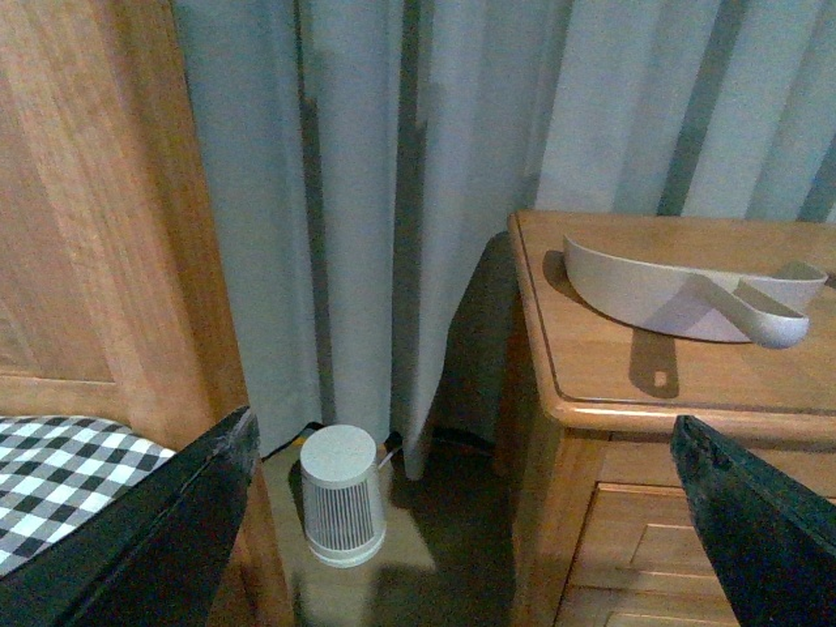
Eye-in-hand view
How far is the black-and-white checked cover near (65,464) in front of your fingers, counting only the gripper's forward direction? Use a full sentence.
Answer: The remaining forward travel before the fingers are even with the black-and-white checked cover near (65,464) is 15.9 centimeters.
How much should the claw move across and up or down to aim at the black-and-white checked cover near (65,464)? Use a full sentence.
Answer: Lining up the fingers on the black-and-white checked cover near (65,464) means moving them 22.9 centimeters left and 17.1 centimeters down.
